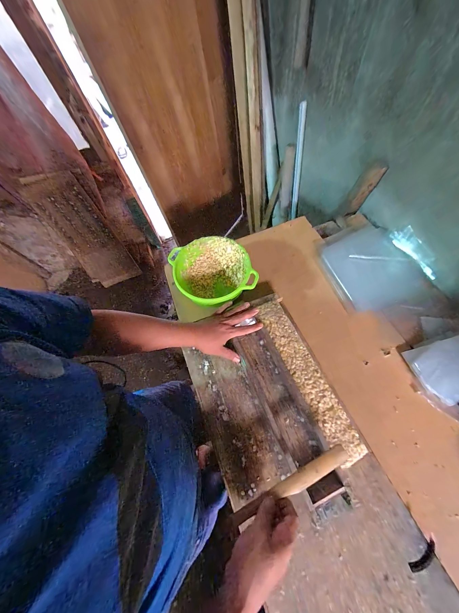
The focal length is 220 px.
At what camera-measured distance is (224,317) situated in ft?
1.753

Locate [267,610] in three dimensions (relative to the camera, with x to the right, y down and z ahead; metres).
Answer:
(0.062, 0.498, 0.356)

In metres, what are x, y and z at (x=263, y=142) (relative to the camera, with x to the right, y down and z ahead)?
(0.178, -0.869, 1.151)

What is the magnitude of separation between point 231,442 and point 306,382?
8.18 inches

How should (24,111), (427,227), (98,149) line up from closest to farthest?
(427,227) < (24,111) < (98,149)

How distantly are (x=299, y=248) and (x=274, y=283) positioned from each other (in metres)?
0.163

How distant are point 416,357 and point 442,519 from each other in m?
0.311

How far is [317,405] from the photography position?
45.7 cm

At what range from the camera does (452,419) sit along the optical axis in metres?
0.482

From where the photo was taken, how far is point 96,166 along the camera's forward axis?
1.343m

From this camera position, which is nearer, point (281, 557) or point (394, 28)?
point (281, 557)

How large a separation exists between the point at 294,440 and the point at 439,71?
0.845m

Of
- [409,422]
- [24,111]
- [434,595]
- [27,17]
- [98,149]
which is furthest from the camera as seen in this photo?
[98,149]

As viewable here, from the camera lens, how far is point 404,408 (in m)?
0.501

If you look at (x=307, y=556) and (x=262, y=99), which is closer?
(x=307, y=556)

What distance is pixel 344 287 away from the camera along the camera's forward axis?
645mm

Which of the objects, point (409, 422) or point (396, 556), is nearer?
point (396, 556)

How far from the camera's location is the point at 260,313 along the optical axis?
0.564m

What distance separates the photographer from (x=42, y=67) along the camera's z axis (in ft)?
2.880

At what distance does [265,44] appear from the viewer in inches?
35.11

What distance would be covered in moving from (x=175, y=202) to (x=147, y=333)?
6.115 ft

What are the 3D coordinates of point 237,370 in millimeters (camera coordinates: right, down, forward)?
(20, 154, 527)

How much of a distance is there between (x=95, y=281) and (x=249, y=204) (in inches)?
51.43
